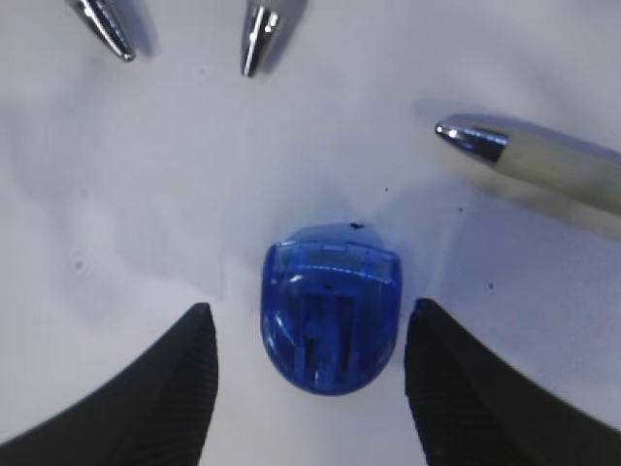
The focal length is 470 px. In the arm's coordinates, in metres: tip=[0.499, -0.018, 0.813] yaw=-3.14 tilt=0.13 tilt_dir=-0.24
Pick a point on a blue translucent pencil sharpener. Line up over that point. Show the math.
Blue translucent pencil sharpener: at (331, 301)
Going straight down, the gripper lands at: (309, 307)
Gap right in the picture ≈ 0.005 m
Gap up in the picture ≈ 0.002 m
Picture right, in the arm's axes = (cos(yaw), sin(yaw)) = (cos(-3.14), sin(-3.14)) = (-1.000, -0.002)
Picture up, in the arm's axes = (-sin(yaw), cos(yaw)) = (0.002, -1.000)
Move = gap right * picture right + gap up * picture up = 0.005 * (-1.000, -0.002) + 0.002 * (0.002, -1.000) = (-0.005, -0.002) m
Target = tip + move = (0.499, -0.018) + (-0.005, -0.002) = (0.494, -0.020) m
Length of the move = sqrt((-0.005)^2 + (-0.002)^2) = 0.005 m
Already lined up (within 0.02 m)? 0.005 < 0.02, so yes
